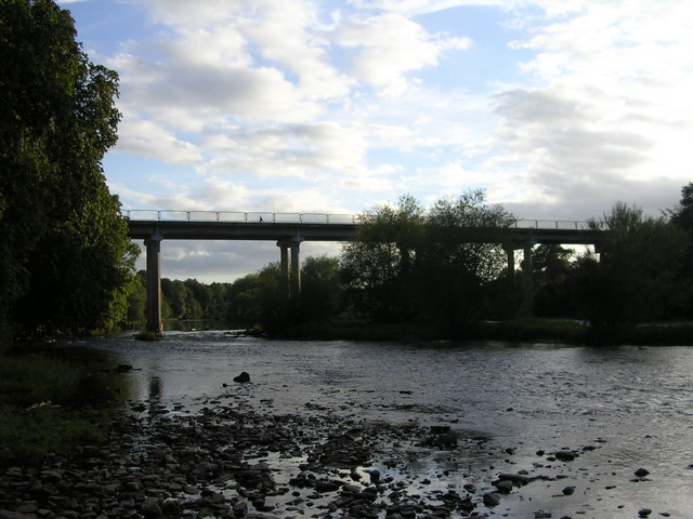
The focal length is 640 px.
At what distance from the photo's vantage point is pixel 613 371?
3005 cm

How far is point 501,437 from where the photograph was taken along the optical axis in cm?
1561

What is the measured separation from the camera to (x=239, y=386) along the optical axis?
2706 centimetres

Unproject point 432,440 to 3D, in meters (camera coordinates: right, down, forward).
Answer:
(2.00, 4.21, 14.96)

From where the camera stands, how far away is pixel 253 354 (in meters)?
49.3

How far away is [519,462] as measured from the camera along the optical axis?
13.0m

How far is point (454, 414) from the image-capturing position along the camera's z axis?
19.2m

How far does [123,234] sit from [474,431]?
137 feet

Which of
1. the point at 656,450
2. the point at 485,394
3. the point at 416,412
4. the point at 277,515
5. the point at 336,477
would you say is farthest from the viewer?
the point at 485,394

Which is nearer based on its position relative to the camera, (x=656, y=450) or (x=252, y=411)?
(x=656, y=450)

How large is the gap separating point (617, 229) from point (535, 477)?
171ft

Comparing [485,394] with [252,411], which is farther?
[485,394]

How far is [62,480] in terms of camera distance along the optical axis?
10969 mm

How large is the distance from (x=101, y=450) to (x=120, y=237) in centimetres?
3758

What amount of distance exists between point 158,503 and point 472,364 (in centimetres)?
2732

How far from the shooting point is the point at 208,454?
44.1ft

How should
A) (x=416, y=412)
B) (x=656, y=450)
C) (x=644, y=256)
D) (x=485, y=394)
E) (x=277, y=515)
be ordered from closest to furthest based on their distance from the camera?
1. (x=277, y=515)
2. (x=656, y=450)
3. (x=416, y=412)
4. (x=485, y=394)
5. (x=644, y=256)

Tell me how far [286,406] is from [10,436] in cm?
942

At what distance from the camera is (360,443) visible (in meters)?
14.7

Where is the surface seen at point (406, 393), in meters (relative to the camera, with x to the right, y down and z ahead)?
(2.25, 5.02, 24.16)

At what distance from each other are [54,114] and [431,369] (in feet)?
73.2

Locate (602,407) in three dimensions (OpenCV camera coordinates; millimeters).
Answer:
(7860, 4536, 19766)

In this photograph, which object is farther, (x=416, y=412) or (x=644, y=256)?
(x=644, y=256)
